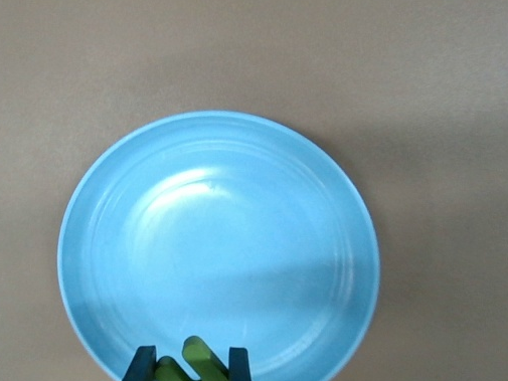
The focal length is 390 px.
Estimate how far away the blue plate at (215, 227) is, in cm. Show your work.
Real size ~ 19.5 cm
Edges: (61, 233), (379, 269)
Size in pixels = sqrt((379 - 61)**2 + (269 - 233)**2) = 320 px
Depth = focal length * real size / size in pixels = 390 * 19.5 / 320 = 23.8 cm
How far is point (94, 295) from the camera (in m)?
0.265
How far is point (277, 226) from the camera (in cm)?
25.1
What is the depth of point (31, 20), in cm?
24.2
